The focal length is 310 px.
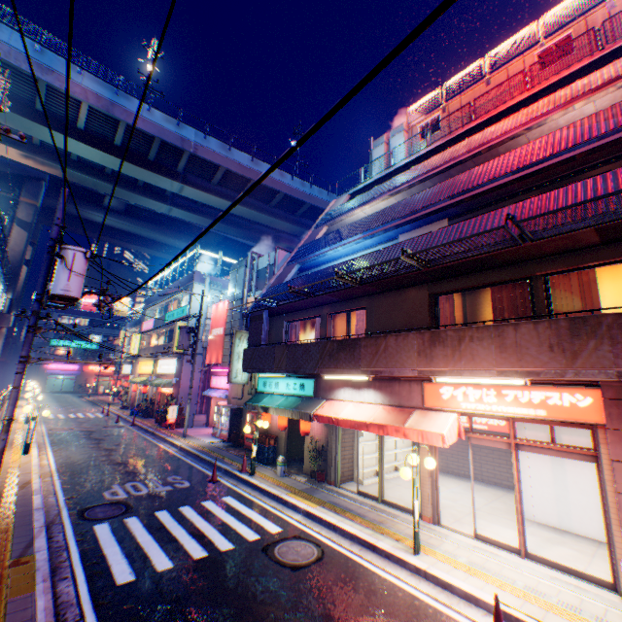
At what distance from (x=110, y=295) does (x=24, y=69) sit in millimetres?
24032

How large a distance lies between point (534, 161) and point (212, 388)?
24.6m

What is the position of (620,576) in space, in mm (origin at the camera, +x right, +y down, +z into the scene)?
(6030, 5178, 6059)

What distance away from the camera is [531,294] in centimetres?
820

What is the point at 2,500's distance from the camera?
9289 mm

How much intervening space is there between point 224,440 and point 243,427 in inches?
55.7

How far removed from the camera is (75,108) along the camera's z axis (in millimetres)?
25359

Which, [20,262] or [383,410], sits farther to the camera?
[20,262]

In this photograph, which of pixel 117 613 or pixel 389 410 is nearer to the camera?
pixel 117 613

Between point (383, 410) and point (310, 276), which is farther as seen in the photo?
point (310, 276)

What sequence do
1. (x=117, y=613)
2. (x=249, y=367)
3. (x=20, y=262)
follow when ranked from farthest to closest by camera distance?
(x=20, y=262)
(x=249, y=367)
(x=117, y=613)

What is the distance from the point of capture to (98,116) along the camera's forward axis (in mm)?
26094

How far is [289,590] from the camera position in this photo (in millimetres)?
6211

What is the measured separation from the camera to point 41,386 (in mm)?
56719

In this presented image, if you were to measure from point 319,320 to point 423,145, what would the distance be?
12.8 meters

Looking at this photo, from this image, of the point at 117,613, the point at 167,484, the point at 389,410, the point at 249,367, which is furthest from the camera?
the point at 249,367

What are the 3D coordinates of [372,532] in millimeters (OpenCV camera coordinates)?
(1665, 5965, 8391)

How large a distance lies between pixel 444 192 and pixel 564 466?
9.77 metres

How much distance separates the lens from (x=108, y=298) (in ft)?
35.7

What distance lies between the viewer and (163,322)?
102 feet

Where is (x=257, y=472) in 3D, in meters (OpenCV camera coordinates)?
(-2.29, 6.88, 13.23)

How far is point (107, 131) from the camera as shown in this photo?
27.7 meters

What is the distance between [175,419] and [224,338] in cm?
698
